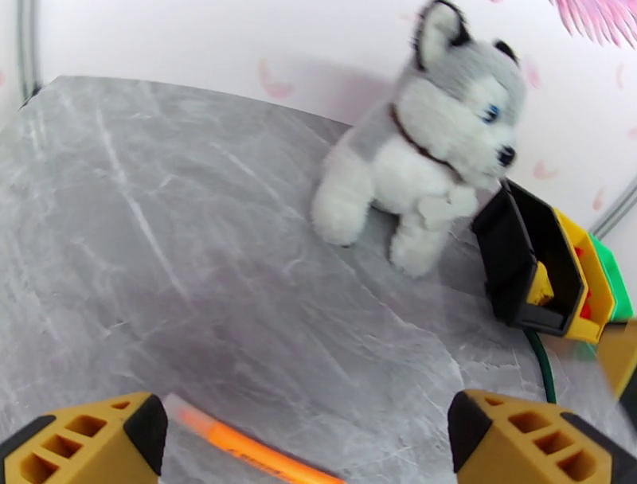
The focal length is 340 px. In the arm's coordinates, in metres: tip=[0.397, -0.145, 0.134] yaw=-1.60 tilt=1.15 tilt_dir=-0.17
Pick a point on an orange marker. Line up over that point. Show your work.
Orange marker: at (222, 435)
Where the gripper would land: (252, 439)
Error right in the picture ≈ -0.020 m
Error up in the picture ≈ 0.000 m
Picture right, in the arm's axes = (cos(yaw), sin(yaw)) = (cos(-1.60), sin(-1.60)) = (-0.029, -1.000)
Picture up, in the arm's axes = (-sin(yaw), cos(yaw)) = (1.000, -0.029)
Move = error right × picture right + error up × picture up = -0.020 × (-0.029, -1.000) + 0.000 × (1.000, -0.029) = (0.001, 0.020) m
Goal = tip + move = (0.397, -0.145) + (0.001, 0.020) = (0.398, -0.125) m
Distance to move = √(0.001² + 0.020²) = 0.02002 m
Lined up before moving (within 0.02 m)? 0.02002 ≥ 0.02, so no
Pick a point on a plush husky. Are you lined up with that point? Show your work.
Plush husky: at (439, 142)
Where the gripper would land: (252, 439)
Error right in the picture ≈ 0.088 m
Error up in the picture ≈ 0.169 m
Picture right, in the arm's axes = (cos(yaw), sin(yaw)) = (cos(-1.60), sin(-1.60)) = (-0.029, -1.000)
Picture up, in the arm's axes = (-sin(yaw), cos(yaw)) = (1.000, -0.029)
Move = error right × picture right + error up × picture up = 0.088 × (-0.029, -1.000) + 0.169 × (1.000, -0.029) = (0.166, -0.093) m
Goal = tip + move = (0.397, -0.145) + (0.166, -0.093) = (0.563, -0.238) m
Distance to move = √(0.166² + (-0.093)²) = 0.190 m
Lined up (within 0.02 m)? 0.190 ≥ 0.02, so no
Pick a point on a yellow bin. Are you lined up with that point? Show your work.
Yellow bin: at (584, 329)
Where the gripper would land: (252, 439)
Error right in the picture ≈ 0.412 m
Error up in the picture ≈ 0.088 m
Picture right, in the arm's axes = (cos(yaw), sin(yaw)) = (cos(-1.60), sin(-1.60)) = (-0.029, -1.000)
Picture up, in the arm's axes = (-sin(yaw), cos(yaw)) = (1.000, -0.029)
Move = error right × picture right + error up × picture up = 0.412 × (-0.029, -1.000) + 0.088 × (1.000, -0.029) = (0.076, -0.415) m
Goal = tip + move = (0.397, -0.145) + (0.076, -0.415) = (0.473, -0.560) m
Distance to move = √(0.076² + (-0.415)²) = 0.422 m
Lined up (within 0.02 m)? 0.422 ≥ 0.02, so no
